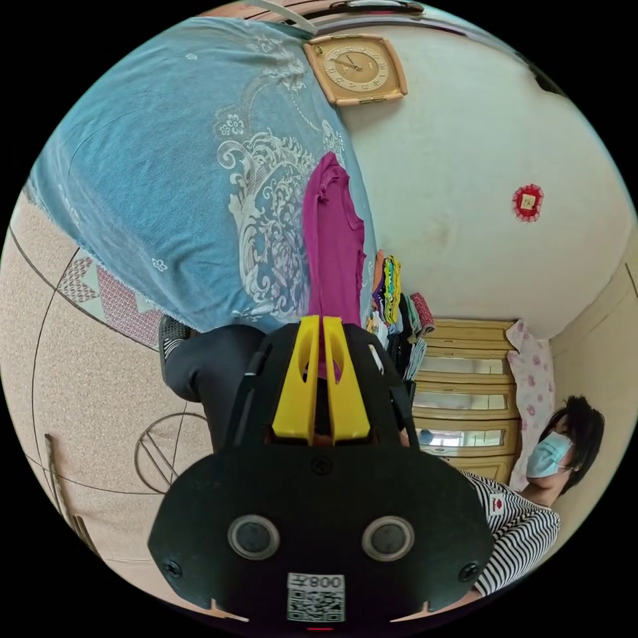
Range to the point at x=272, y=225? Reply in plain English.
The z-distance from the camera to the point at x=272, y=225 is 34 cm.
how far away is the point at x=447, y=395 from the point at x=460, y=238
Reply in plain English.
The distance separating the point at x=460, y=238 and the point at x=447, y=395 is roughly 181 cm.
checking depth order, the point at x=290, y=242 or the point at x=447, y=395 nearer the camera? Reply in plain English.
In the comparison between the point at x=290, y=242 and the point at x=447, y=395, the closer to the camera is the point at x=290, y=242.
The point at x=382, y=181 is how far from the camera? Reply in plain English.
The camera is separated from the point at x=382, y=181 by 104 cm.
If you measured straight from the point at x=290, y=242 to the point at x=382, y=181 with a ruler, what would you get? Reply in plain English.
The straight-line distance between the point at x=290, y=242 and the point at x=382, y=181 is 114 cm.
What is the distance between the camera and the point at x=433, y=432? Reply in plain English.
The depth of the point at x=433, y=432 is 181 cm.
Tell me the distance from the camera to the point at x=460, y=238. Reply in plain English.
The camera sees the point at x=460, y=238 at a depth of 123 cm.
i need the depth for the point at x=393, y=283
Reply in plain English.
In camera coordinates, the point at x=393, y=283 has a depth of 139 cm.
